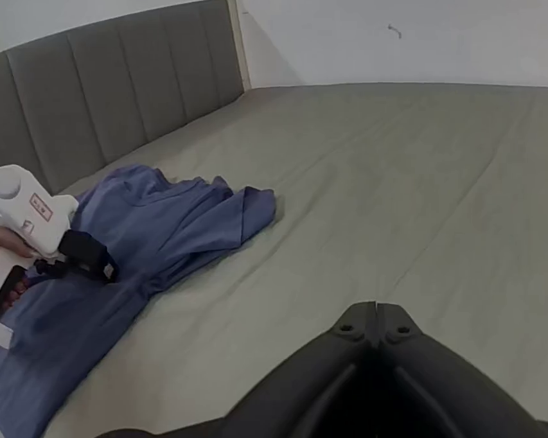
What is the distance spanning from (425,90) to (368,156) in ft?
1.463

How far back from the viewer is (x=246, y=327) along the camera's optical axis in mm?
370

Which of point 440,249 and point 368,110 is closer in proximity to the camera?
point 440,249

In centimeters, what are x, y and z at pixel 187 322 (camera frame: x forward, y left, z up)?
(39.3, 9.8, -11.3)

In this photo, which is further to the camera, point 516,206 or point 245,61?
point 245,61

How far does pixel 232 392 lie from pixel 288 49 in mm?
1152

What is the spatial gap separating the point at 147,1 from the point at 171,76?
2.326 feet

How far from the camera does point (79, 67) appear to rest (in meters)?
0.792

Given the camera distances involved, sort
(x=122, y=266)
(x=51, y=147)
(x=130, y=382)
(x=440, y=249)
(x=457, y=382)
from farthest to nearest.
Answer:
(x=51, y=147) → (x=122, y=266) → (x=440, y=249) → (x=130, y=382) → (x=457, y=382)

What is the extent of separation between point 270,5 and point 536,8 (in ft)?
2.863

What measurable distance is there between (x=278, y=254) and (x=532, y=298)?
293 millimetres

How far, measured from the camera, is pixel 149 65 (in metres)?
0.960

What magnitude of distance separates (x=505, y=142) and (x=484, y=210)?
0.760 ft

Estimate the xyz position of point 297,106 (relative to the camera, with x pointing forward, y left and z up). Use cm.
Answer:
(99.8, -6.1, 31.6)

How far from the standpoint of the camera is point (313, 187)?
1.895 feet

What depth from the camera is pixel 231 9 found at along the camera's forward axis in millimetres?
1181

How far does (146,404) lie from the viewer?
31.2cm

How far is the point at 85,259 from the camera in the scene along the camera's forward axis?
435 millimetres

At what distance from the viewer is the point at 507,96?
75.5 centimetres

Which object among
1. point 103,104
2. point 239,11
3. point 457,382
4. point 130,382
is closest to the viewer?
point 457,382

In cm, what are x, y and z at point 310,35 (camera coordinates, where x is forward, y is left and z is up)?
(111.3, -10.1, 61.0)

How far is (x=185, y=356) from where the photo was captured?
1.159ft

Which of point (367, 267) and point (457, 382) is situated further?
point (367, 267)
